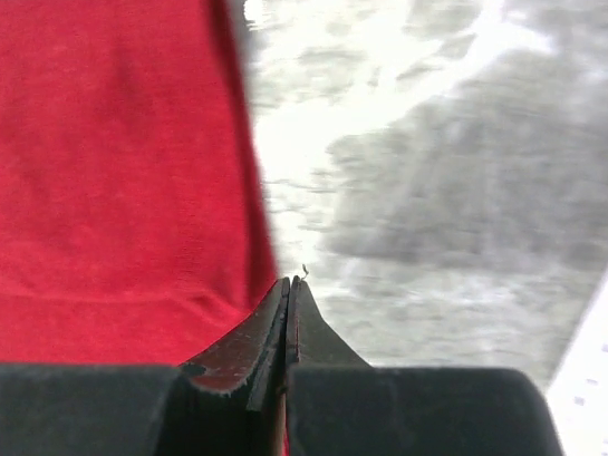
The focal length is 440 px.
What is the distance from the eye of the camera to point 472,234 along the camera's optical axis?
15.5 cm

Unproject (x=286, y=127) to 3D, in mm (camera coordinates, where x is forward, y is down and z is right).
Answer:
(148, -34, -6)

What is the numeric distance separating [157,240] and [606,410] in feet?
0.646

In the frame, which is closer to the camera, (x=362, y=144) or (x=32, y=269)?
(x=362, y=144)

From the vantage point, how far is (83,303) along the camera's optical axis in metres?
0.191

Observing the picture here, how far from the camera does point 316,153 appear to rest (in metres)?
0.150

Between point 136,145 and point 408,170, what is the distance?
0.302 ft

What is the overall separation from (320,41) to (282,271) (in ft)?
0.278

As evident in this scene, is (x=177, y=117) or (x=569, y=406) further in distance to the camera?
(x=569, y=406)

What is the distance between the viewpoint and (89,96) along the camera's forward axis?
141 mm

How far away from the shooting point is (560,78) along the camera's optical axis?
0.425 ft

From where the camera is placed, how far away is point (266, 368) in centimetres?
7.8

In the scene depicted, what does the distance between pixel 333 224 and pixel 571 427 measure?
14.1cm

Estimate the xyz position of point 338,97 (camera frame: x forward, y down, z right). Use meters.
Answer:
(0.141, -0.042, 0.011)

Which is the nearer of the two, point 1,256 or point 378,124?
point 378,124

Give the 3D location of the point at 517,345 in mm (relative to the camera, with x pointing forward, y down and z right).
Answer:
(173, 47, 85)

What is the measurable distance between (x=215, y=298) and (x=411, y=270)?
76 millimetres

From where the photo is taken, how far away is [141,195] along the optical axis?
0.157m

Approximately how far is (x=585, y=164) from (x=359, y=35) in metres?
0.083

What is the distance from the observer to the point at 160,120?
0.467ft

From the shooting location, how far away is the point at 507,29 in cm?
12.6

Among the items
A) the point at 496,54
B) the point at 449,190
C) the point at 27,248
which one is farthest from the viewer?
the point at 27,248

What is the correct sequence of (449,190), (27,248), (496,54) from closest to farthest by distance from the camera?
(496,54) < (449,190) < (27,248)
